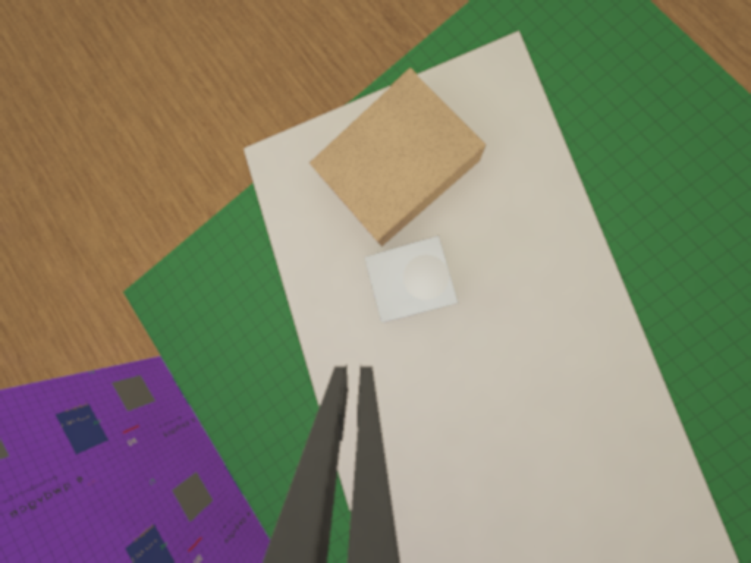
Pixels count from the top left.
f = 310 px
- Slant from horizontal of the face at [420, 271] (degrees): 0
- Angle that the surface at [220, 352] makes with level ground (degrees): 0
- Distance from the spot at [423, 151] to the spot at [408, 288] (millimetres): 136
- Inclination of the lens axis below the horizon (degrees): 80
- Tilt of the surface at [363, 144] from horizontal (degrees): 0
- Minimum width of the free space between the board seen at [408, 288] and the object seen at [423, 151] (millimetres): 6
